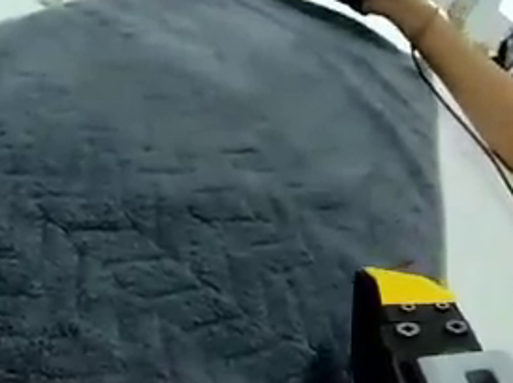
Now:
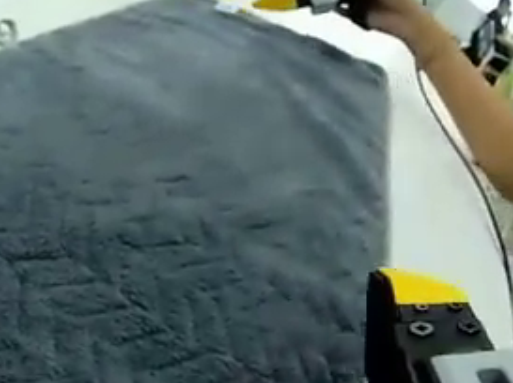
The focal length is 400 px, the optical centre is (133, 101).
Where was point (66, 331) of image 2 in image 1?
[132, 315]
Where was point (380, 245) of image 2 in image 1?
[436, 234]
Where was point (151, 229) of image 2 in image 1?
[221, 203]
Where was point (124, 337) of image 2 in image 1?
[197, 321]
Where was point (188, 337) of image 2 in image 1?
[263, 323]
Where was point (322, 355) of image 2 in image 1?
hidden
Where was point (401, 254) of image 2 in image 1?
[455, 245]
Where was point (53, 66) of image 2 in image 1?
[103, 29]
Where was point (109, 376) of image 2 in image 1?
[181, 367]
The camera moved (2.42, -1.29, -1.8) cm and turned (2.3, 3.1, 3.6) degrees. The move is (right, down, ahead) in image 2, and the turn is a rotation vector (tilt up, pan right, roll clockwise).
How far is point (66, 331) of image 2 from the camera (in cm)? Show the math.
Same point in image 1: (132, 315)
Lens distortion: too large to triangulate
Estimated depth ≈ 13.8 cm
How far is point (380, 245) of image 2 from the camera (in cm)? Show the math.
Same point in image 1: (436, 234)
Lens distortion: too large to triangulate
Estimated depth ≈ 20.9 cm
